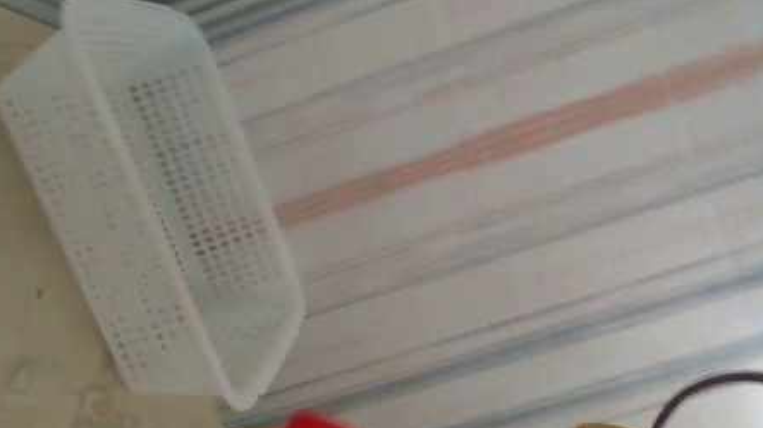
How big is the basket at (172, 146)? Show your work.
True size ≈ 34.2 cm
Opposite edges: (66, 0), (253, 402)
Apparent size = √((253 - 66)² + (402 - 0)²) = 443 px
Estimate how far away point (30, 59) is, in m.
0.499
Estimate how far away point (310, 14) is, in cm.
77.6
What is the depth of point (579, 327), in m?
0.748
